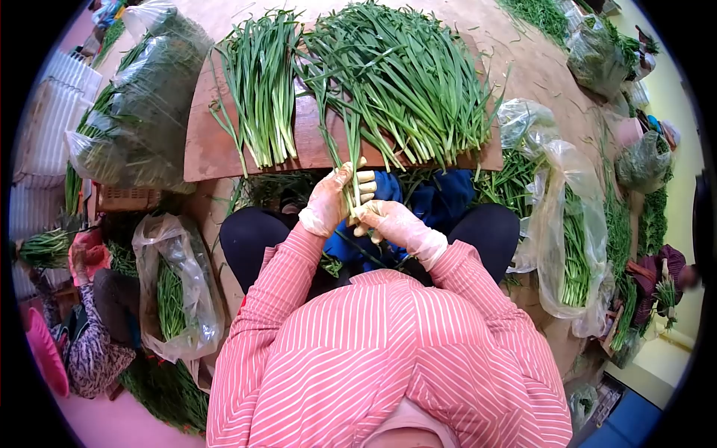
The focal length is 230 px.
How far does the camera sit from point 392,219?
346 millimetres

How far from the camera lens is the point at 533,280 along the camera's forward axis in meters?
0.85

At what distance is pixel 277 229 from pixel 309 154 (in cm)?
16.7

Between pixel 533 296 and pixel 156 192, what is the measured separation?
1.92m

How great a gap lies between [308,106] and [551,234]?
2.720ft

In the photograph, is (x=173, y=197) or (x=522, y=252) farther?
(x=173, y=197)

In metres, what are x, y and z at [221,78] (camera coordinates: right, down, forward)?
(-0.353, -0.377, 0.405)

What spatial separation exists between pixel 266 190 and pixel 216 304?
19.76 inches

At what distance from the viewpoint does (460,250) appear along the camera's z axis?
33.8cm

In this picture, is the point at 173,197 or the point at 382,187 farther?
the point at 173,197

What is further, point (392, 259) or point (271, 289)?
point (392, 259)

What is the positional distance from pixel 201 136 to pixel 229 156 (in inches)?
4.44

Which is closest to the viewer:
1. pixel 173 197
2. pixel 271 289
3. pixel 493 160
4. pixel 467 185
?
pixel 271 289

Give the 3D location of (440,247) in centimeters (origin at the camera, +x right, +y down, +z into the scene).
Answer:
(11.7, 3.0, 32.6)

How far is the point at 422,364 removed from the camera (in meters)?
0.17

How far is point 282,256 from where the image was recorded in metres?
0.32

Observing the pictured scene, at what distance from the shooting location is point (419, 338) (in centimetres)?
19.3

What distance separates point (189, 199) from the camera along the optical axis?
0.78 m

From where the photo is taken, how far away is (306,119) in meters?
0.43

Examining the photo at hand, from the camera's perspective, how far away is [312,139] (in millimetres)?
437

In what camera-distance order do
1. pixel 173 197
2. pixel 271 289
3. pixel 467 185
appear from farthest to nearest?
pixel 173 197 → pixel 467 185 → pixel 271 289

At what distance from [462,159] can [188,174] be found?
645 mm

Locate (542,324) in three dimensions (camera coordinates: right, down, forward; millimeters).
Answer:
(1002, 540, 884)
